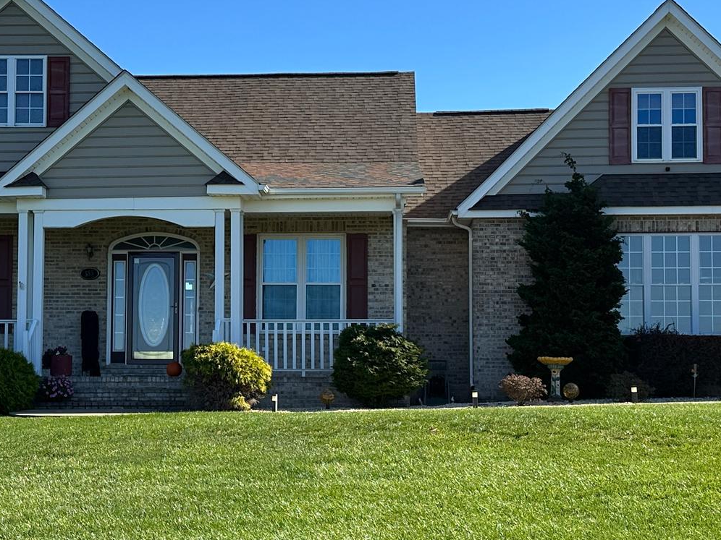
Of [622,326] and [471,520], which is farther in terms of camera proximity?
[622,326]

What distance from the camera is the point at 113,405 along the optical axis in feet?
57.7

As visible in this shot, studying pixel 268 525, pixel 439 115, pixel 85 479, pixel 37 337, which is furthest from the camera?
pixel 439 115

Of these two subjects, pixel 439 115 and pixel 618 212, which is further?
pixel 439 115

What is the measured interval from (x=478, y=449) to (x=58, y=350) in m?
10.1

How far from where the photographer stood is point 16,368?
16.2 m

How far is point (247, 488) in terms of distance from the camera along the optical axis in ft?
31.5

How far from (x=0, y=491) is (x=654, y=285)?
13.5 m

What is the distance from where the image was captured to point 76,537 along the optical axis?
8256mm

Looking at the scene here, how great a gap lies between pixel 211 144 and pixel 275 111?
473cm

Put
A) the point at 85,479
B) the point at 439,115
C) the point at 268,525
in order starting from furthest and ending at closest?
the point at 439,115 > the point at 85,479 > the point at 268,525

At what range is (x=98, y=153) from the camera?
713 inches

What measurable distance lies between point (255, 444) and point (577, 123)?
37.5 ft

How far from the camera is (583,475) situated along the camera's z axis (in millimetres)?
9730

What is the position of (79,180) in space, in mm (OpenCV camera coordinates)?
(-4709, -1507, 18083)

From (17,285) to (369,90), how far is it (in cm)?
845

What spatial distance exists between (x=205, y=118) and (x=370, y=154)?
3915mm

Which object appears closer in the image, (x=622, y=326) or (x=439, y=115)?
(x=622, y=326)

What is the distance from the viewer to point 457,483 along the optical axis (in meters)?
9.55

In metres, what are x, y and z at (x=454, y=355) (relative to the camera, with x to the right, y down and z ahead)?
(1.81, 1.66, 21.24)

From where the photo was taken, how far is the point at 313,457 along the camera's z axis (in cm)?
1081

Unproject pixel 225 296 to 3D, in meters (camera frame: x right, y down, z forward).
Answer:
(-2.50, 0.50, 20.07)

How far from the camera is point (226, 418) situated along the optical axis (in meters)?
14.0
